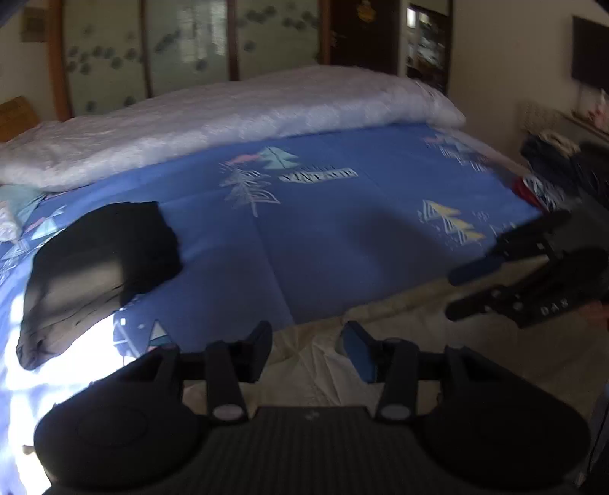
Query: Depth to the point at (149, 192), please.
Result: Approx. 55.0 cm
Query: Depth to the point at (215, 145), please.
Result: Approx. 71.1 cm
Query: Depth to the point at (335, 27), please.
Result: Approx. 180.2 cm
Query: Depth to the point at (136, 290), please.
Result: Approx. 32.7 cm
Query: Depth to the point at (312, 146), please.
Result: Approx. 72.9 cm
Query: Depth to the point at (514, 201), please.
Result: Approx. 54.1 cm
